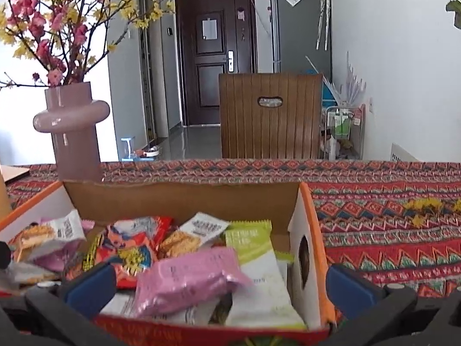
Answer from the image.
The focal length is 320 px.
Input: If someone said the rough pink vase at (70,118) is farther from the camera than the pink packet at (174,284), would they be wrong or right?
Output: right
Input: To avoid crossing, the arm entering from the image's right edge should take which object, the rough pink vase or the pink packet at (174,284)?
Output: the pink packet
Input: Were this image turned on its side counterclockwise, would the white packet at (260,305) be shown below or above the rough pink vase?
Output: above
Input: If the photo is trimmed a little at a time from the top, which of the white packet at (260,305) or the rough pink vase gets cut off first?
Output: the rough pink vase
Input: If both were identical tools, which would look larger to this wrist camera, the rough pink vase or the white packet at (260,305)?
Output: the white packet
